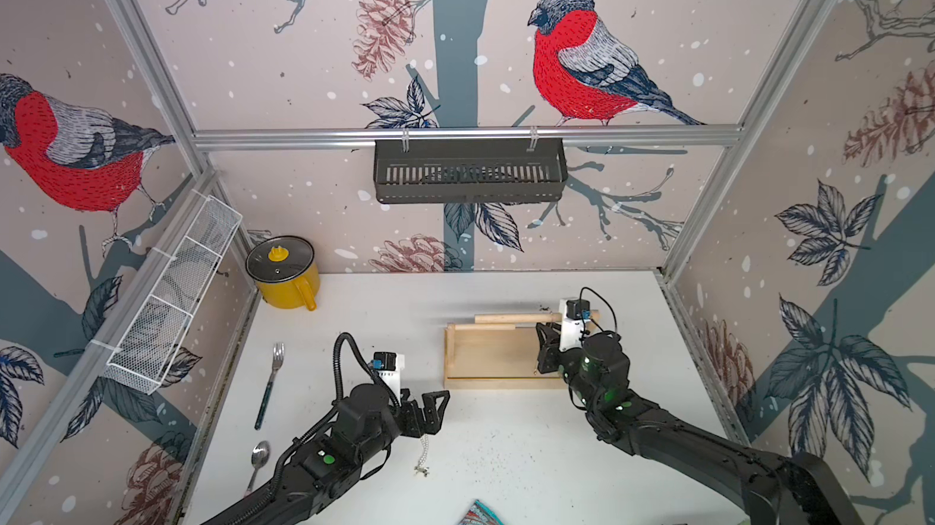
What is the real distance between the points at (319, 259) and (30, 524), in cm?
80.0
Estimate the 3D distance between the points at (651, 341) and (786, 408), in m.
0.310
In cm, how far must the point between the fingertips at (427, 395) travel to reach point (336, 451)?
22.3
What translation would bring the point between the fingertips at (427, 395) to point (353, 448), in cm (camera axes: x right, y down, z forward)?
-9.9, 3.6, -20.1
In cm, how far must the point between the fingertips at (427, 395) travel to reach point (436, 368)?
22.7
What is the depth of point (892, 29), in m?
0.621
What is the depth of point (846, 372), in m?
0.693
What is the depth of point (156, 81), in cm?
82.8
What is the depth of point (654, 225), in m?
1.154
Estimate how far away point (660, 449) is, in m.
0.579
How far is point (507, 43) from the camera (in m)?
0.840
